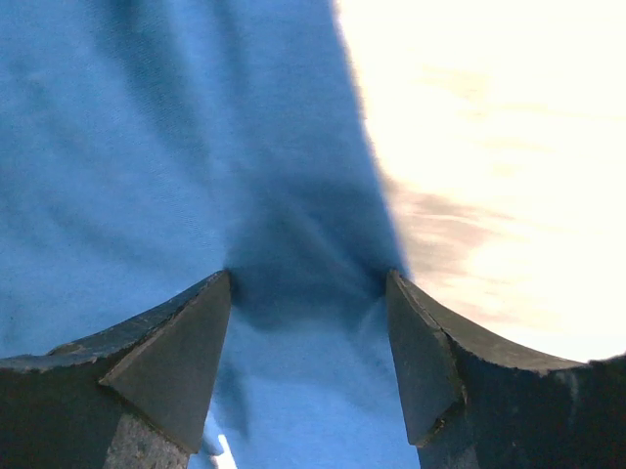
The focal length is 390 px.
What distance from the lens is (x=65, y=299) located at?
17.1 centimetres

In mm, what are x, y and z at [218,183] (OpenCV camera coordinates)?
(-37, -18, 140)

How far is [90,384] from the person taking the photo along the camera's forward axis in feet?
0.197

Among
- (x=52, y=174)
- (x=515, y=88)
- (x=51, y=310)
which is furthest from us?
(x=51, y=310)

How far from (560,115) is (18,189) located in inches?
7.90

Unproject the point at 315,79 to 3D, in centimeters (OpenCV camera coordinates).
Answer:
(-0.2, -4.9, 12.4)

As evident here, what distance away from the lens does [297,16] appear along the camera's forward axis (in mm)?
116

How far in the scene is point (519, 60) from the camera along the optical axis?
0.383 feet

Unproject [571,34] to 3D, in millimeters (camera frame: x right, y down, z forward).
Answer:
(74, -59, 113)

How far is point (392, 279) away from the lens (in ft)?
0.446

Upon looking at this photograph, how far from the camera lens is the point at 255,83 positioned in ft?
0.410

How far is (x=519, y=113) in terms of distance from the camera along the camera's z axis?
12.3cm

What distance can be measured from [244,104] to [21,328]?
15.4 cm

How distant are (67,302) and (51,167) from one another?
6.3cm

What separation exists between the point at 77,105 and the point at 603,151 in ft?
0.592

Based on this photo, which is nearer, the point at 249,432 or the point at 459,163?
the point at 459,163

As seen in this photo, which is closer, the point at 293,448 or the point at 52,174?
the point at 52,174

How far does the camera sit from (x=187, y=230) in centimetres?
15.0

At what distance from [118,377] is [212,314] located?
0.057 meters

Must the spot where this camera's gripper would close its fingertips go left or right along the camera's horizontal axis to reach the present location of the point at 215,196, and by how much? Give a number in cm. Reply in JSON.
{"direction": "left", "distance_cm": 3.4}

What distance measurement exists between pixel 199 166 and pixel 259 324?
0.231ft

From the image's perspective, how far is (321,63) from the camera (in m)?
0.122

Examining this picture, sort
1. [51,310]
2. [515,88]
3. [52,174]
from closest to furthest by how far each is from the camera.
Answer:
1. [515,88]
2. [52,174]
3. [51,310]

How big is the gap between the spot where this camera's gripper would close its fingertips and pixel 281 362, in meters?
0.047

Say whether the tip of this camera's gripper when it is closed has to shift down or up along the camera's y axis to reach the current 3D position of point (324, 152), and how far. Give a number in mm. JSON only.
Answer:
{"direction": "up", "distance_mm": 46}

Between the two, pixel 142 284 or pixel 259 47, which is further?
pixel 142 284

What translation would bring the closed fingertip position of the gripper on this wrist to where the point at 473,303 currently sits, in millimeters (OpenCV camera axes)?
(65, 9, 1)
